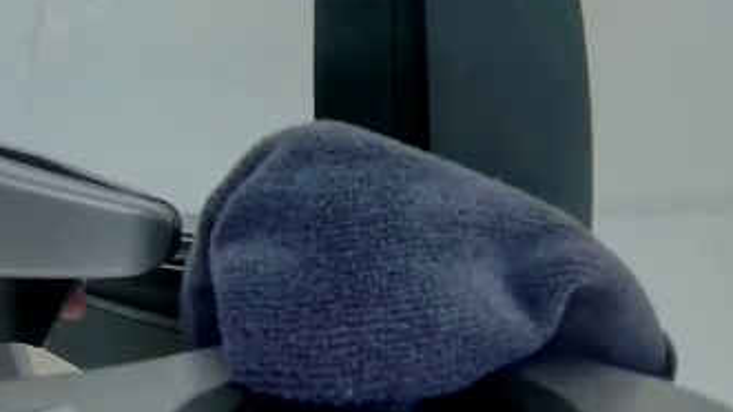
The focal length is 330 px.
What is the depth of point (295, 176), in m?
0.07
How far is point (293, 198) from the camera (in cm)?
7.2
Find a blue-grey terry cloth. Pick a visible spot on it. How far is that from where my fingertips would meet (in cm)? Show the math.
Where the fingertips would meet: pixel (366, 320), depth ≈ 10.7 cm
Blue-grey terry cloth: pixel (355, 269), depth ≈ 6.6 cm
Forward = object depth − fingertip depth = 6.6 − 10.7 = -4.1 cm
Right of the fingertips ≈ 0.1 cm
Down from the fingertips ≈ -3.2 cm
Distance = √(forward² + right² + down²) = √((-4.1)² + 0.1² + (-3.2)²) = 5.2 cm
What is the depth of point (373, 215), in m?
0.07
